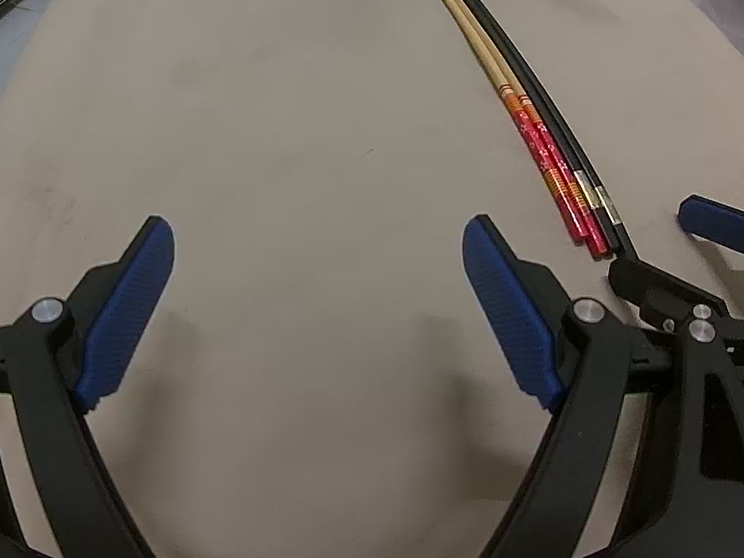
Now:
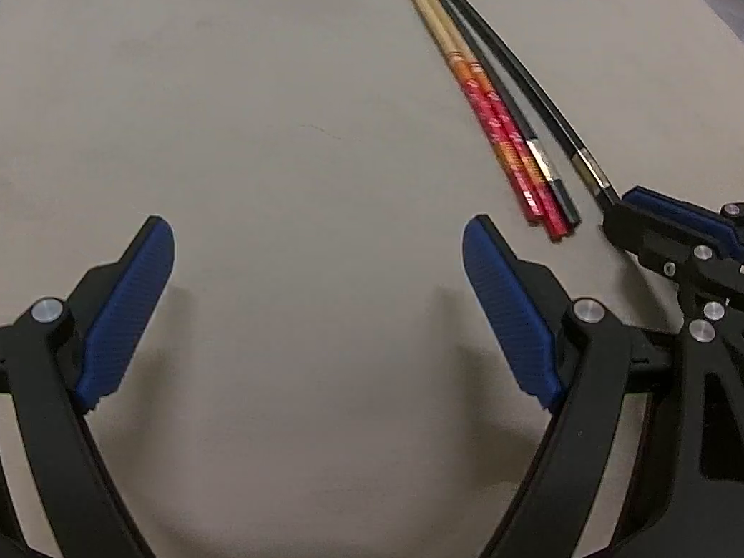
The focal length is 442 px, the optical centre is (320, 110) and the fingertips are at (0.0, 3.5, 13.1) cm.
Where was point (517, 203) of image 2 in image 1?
[564, 226]
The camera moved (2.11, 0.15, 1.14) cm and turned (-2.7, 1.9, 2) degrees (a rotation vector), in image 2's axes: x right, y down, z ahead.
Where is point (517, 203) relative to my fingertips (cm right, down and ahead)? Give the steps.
Same point in image 1: (564, 226)
Lens distortion: too large to triangulate
Depth by eye ≈ 14.1 cm
Right of the camera ≈ 6.9 cm
Down from the camera ≈ 3.3 cm
From the fingertips = (right, down, depth) − fingertips = (6.9, 3.3, 14.1) − (0.0, 3.5, 13.1) = (6.9, -0.2, 1.0) cm
Between the fingers? no
